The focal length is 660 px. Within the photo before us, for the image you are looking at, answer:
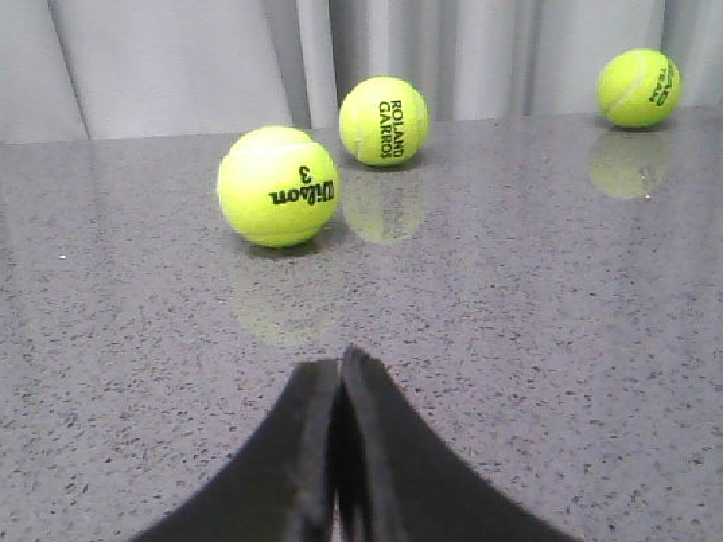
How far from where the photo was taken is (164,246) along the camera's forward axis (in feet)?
1.293

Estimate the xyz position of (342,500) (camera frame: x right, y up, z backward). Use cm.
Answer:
(-0.3, -3.6, -10.5)

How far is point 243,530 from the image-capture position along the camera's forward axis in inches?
2.64

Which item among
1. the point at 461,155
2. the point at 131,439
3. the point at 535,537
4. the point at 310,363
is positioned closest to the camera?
the point at 535,537

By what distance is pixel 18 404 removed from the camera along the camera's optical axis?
0.848 ft

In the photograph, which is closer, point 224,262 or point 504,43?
point 224,262

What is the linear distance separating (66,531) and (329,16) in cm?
52.0

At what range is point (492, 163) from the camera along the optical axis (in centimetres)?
51.3

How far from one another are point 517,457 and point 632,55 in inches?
17.45

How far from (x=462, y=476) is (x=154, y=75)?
605mm

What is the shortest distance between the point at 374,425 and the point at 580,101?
24.57 inches

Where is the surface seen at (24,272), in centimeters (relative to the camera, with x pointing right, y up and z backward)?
(-19.0, -0.1, -36.9)

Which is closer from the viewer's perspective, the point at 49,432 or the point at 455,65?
the point at 49,432

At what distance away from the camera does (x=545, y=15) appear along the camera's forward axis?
2.051ft

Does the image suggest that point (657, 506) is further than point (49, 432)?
No

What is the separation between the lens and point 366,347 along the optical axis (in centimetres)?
28.4

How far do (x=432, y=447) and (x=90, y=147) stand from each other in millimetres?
599

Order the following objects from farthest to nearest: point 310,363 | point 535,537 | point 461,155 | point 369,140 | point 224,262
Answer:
point 461,155
point 369,140
point 224,262
point 310,363
point 535,537

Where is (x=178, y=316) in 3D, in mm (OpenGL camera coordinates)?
(-88, -22, -316)

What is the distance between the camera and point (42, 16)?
1.895ft

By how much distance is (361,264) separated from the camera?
36.0cm

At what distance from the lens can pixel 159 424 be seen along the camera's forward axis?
24.4 cm

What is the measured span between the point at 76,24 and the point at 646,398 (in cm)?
56.4
